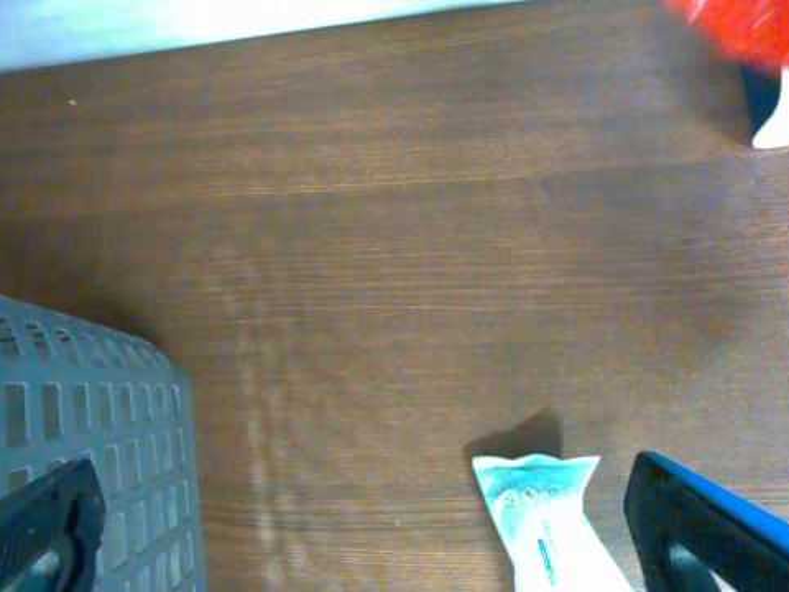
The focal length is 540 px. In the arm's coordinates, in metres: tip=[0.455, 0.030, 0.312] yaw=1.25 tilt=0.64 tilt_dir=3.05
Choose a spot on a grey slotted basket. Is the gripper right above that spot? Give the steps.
Grey slotted basket: pixel (50, 388)
Where the gripper would land: (437, 409)
Gap right in the picture ≈ -0.182 m
Gap up in the picture ≈ 0.014 m
Picture right, in the arm's axes = (cos(yaw), sin(yaw)) = (cos(1.25), sin(1.25)) = (0.315, 0.949)
Picture up, in the arm's axes = (-sin(yaw), cos(yaw)) = (-0.949, 0.315)
Move = gap right × picture right + gap up × picture up = -0.182 × (0.315, 0.949) + 0.014 × (-0.949, 0.315) = (-0.071, -0.168) m
Goal = tip + move = (0.455, 0.030) + (-0.071, -0.168) = (0.384, -0.138) m
Distance to move = √((-0.071)² + (-0.168)²) = 0.182 m
Lined up (within 0.02 m)? 0.182 ≥ 0.02, so no
